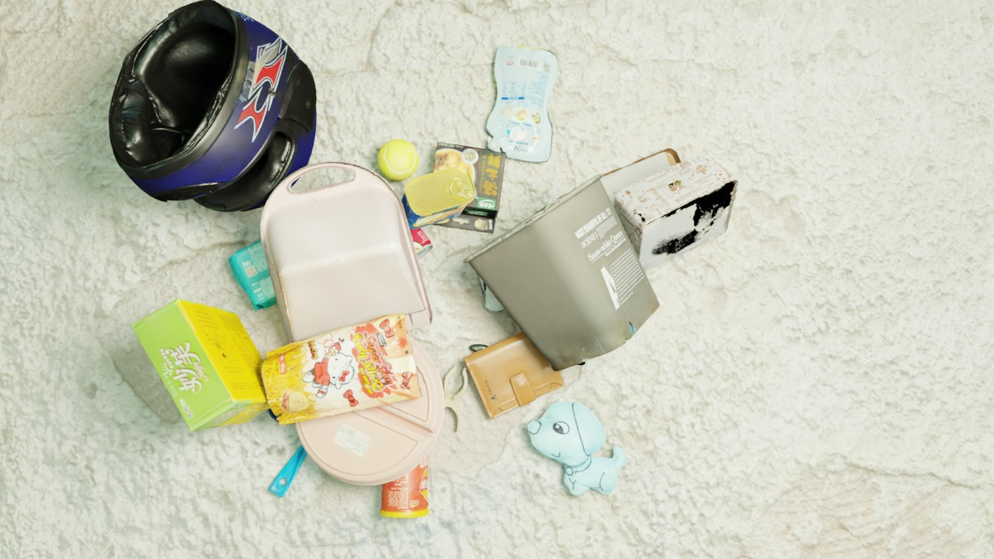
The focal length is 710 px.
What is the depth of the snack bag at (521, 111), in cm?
118.0
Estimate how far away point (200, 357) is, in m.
0.937
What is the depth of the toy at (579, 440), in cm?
110.1
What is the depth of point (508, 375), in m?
1.091
